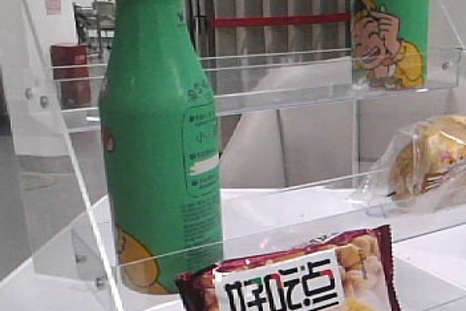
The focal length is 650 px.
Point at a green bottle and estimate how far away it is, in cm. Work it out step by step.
Pixel: (158, 126)
Opposite edges: (100, 113), (214, 102)
Size in pixels = sqrt((214 - 100)^2 + (113 - 102)^2) = 115 px
Real size: about 6.2 cm
Distance = focal length * real size / size in pixels = 650 * 6.2 / 115 = 35.0 cm
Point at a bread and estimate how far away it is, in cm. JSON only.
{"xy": [444, 160], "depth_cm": 47.0}
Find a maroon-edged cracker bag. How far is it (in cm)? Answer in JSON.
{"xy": [291, 293], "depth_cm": 37.3}
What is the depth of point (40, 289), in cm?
63.1
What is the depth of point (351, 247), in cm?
40.0
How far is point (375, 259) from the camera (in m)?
0.411
